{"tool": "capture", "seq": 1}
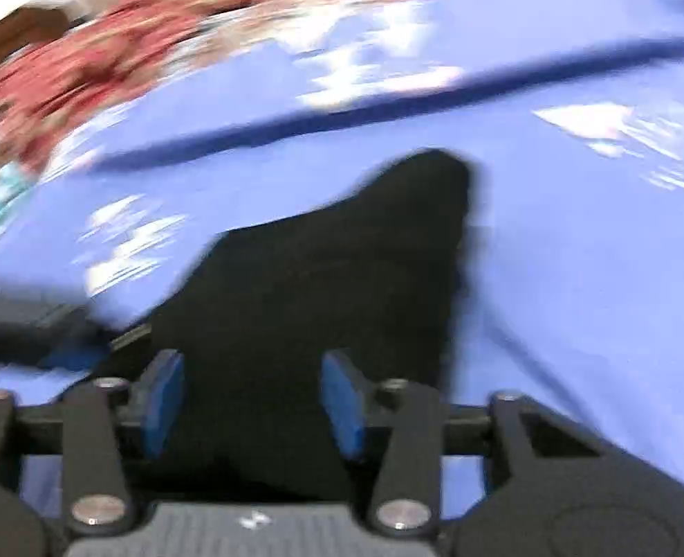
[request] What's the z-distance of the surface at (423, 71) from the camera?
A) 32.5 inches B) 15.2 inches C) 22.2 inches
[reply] C
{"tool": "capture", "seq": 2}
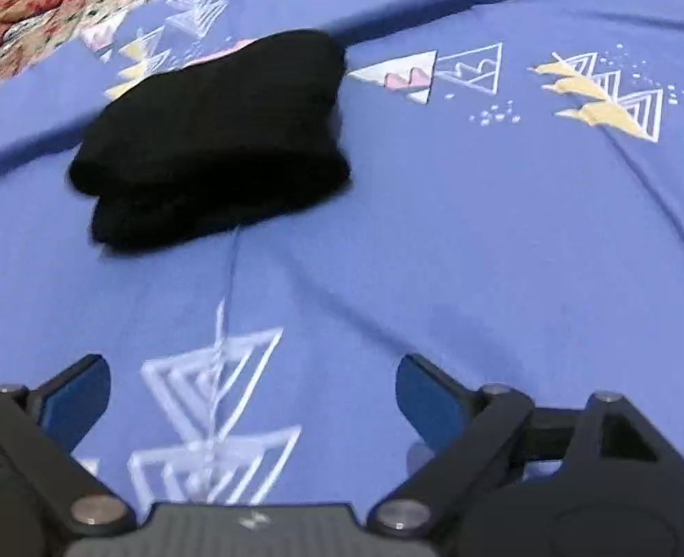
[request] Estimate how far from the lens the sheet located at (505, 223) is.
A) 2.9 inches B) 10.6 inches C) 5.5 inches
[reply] B
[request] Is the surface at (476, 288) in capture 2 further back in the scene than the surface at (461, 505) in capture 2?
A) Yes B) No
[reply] A
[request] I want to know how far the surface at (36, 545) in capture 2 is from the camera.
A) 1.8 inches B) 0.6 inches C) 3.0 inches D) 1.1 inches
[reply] A
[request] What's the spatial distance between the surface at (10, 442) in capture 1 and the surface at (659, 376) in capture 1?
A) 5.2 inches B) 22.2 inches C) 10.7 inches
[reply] C
